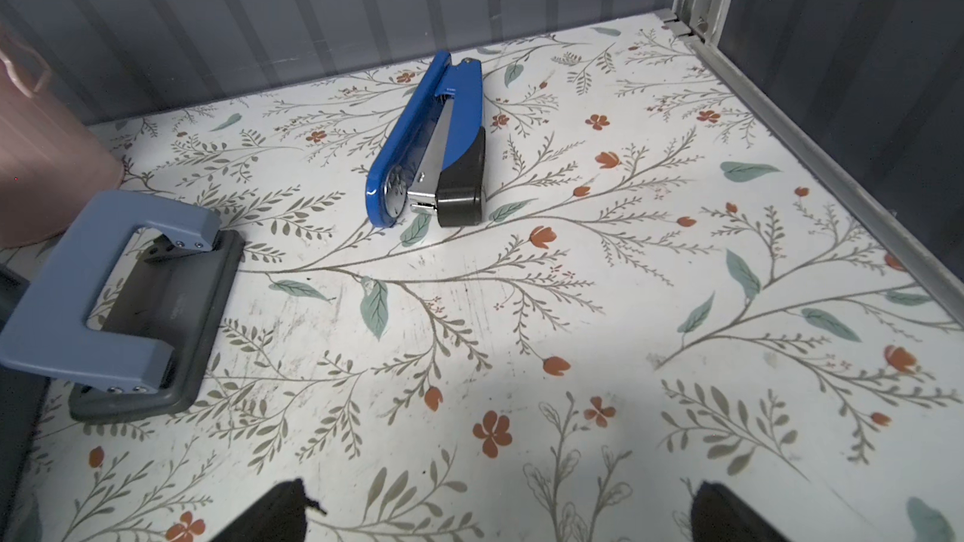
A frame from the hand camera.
Should the hand be moved left or right to match up with the blue stapler located at 427,172?
A. right B. left
B.

Along the approach vector, what's the offset from the TCP to the blue stapler located at 427,172?
A. 809 millimeters B. 371 millimeters C. 1763 millimeters D. 170 millimeters
D.

vertical distance from gripper axis to the blue stapler located at 427,172 (tool frame)?
A. 34 millimeters down B. 34 millimeters up
B.

